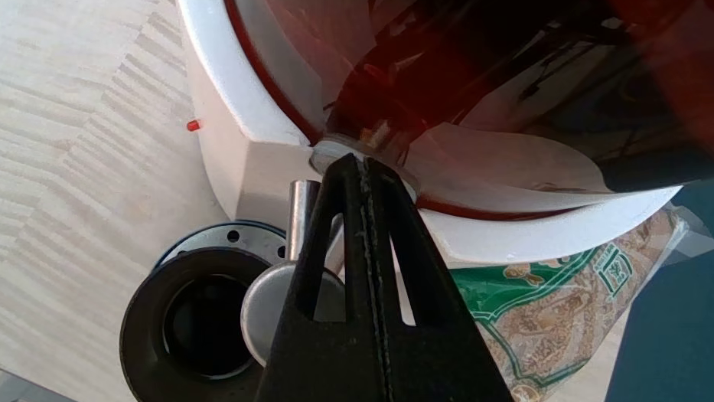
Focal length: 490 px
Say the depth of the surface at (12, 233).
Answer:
around 323mm
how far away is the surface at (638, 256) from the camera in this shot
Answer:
around 362mm
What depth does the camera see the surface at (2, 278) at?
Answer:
around 318mm
